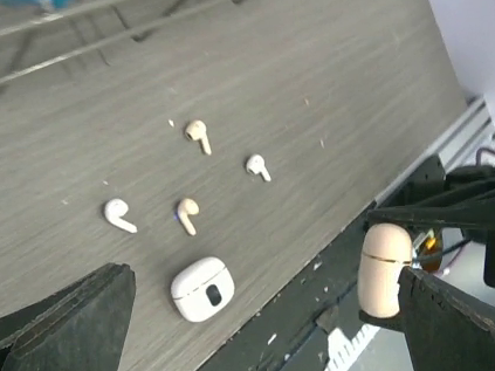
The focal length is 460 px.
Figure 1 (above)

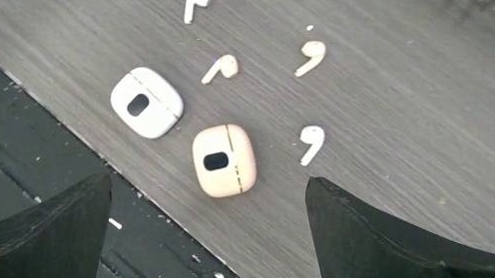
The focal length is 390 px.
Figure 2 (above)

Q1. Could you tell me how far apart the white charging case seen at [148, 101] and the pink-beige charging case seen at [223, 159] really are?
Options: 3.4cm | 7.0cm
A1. 7.0cm

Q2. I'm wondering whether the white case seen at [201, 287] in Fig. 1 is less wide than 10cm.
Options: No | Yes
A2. Yes

